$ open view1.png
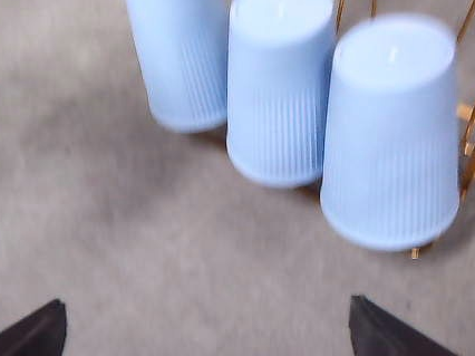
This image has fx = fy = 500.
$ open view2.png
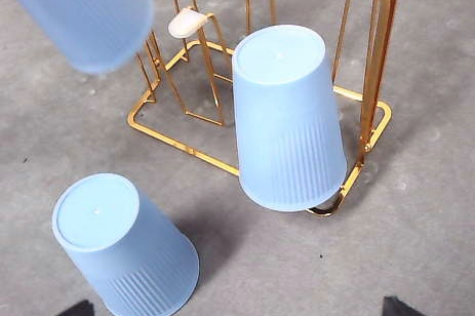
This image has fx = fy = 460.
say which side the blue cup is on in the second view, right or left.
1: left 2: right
1
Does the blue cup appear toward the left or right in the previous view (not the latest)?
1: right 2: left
1
